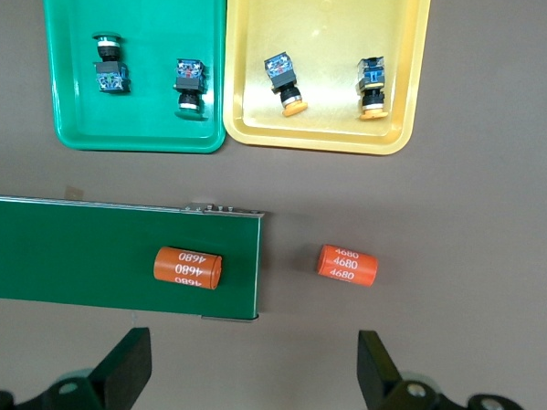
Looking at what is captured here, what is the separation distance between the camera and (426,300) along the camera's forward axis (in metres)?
0.554

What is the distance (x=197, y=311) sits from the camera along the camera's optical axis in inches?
20.13

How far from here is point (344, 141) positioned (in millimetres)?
500

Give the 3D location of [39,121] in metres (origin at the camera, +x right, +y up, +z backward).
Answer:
(-0.359, 0.128, -0.548)

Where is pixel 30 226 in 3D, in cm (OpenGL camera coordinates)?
(-34.4, -3.1, -50.3)

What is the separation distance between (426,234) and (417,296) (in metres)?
0.102

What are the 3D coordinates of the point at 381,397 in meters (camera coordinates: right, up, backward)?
(0.035, -0.062, -0.112)

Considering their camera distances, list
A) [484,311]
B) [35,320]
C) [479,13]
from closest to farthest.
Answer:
[479,13] → [484,311] → [35,320]

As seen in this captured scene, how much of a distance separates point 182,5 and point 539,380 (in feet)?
2.650

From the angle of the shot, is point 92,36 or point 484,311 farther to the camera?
point 484,311

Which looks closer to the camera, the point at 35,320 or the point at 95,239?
the point at 95,239

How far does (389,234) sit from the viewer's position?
54.0 centimetres

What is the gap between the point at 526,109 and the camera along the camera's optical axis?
1.620ft

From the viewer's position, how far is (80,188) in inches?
22.14

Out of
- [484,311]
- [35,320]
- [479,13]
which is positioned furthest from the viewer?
[35,320]

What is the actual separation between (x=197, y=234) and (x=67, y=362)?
373mm

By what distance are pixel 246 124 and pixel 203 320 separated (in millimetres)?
328

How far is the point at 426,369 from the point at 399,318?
10.5cm

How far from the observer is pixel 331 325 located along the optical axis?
57.3cm

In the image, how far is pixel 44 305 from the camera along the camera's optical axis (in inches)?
23.75

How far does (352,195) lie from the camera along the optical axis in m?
0.534

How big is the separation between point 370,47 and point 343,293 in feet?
1.218
